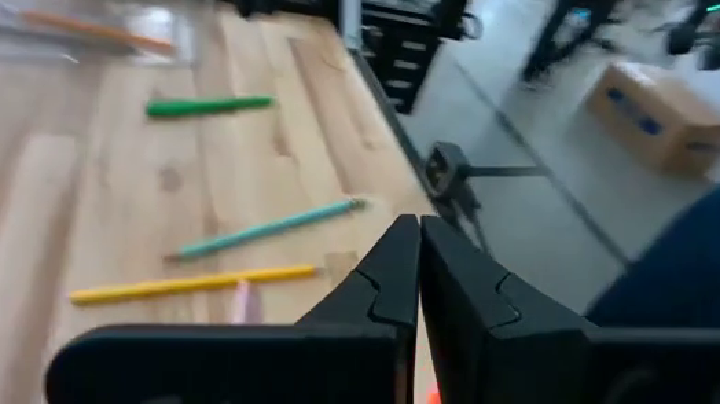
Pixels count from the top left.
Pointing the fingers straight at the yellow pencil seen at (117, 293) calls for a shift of 191 mm left and 130 mm down.
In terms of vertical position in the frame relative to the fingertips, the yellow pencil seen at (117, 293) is further down.
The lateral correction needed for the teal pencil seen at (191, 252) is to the left.
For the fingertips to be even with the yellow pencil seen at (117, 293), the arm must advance 151 mm.
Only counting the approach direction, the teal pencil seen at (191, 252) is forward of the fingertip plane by 200 mm.
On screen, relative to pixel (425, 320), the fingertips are higher.
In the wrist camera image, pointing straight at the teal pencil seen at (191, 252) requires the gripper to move down.
